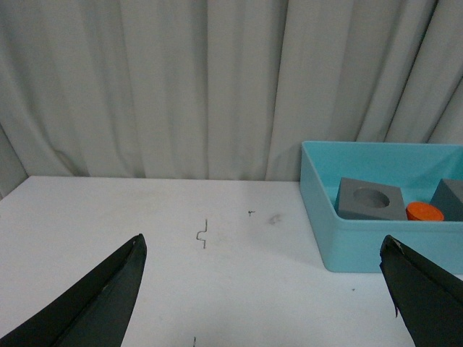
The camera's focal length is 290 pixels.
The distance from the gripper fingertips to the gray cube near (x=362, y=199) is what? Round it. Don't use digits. thirty-eight centimetres
